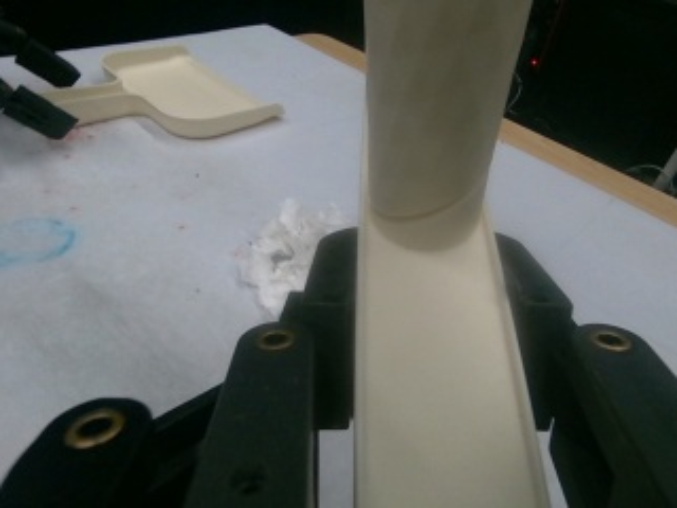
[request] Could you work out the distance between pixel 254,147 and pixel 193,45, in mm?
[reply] Around 252 mm.
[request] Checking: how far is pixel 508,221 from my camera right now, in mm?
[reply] Around 347 mm.
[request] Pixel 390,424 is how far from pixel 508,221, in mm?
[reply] Around 310 mm.
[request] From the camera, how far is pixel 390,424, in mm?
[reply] Around 69 mm.
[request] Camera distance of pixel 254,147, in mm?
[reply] Around 396 mm.
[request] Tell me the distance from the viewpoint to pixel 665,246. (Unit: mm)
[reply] Around 340 mm.
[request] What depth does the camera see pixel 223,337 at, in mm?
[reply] Around 244 mm.
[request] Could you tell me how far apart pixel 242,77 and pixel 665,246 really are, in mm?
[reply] Around 437 mm.
